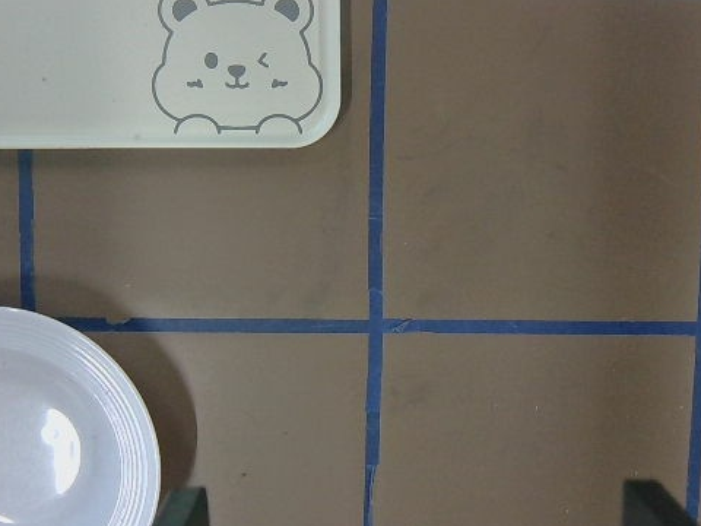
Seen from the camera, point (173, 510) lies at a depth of fourteen centimetres.
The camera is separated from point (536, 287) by forty-nine centimetres.
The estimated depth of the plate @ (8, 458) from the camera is forty-nine centimetres.
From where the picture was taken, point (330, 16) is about forty-six centimetres away.
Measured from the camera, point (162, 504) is fifty centimetres away.
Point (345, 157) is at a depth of forty-eight centimetres.
